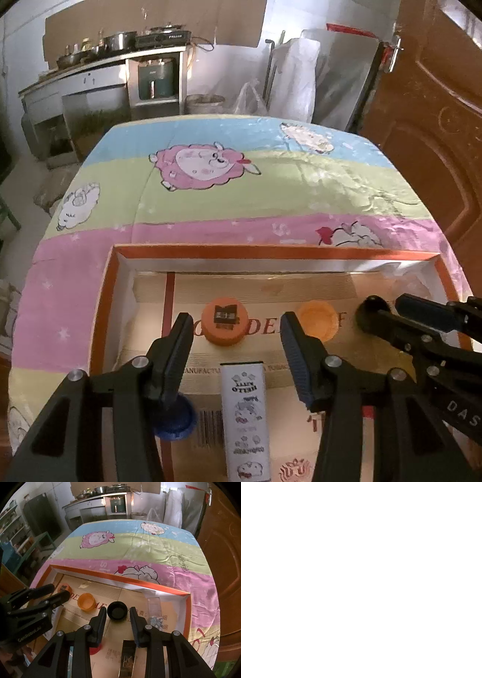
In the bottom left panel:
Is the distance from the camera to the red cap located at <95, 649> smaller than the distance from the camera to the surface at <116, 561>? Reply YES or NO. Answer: YES
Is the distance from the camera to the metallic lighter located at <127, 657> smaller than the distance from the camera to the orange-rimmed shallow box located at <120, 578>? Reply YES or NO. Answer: YES
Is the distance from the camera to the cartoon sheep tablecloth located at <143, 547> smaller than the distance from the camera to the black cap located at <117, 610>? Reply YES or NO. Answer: NO
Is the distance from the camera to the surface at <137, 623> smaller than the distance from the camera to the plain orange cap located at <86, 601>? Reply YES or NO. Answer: YES
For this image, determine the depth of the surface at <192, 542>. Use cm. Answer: 22.9 cm
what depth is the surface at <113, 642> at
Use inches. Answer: 4.6 in
